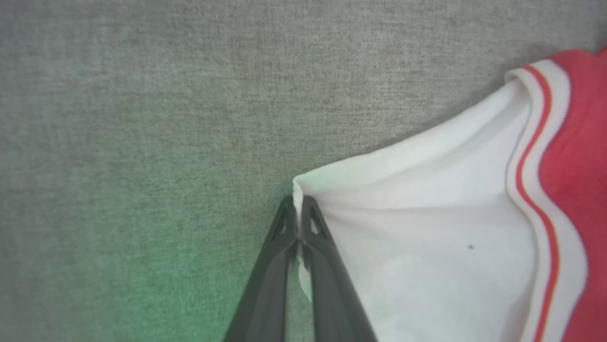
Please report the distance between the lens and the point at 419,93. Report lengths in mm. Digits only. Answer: 87
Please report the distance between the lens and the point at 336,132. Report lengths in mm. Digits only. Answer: 85
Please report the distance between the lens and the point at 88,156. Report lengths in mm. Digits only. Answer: 75
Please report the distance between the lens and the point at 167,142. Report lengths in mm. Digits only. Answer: 78
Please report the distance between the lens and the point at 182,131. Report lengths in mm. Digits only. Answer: 78
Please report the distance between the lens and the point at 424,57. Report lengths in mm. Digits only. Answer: 86
